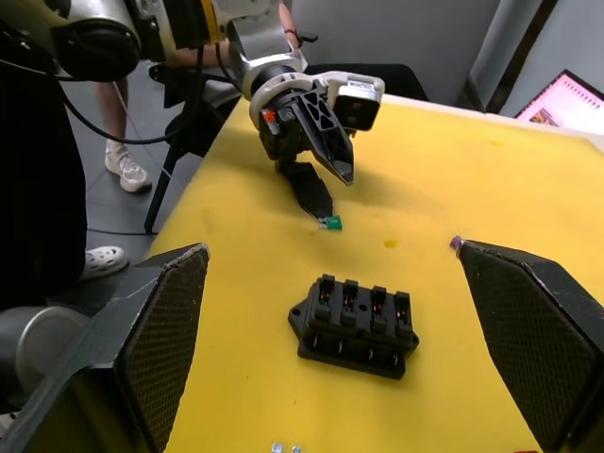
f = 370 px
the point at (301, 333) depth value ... 22.4 centimetres.
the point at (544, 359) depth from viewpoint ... 6.9 centimetres.
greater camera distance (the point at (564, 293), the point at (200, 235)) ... The point at (200, 235).
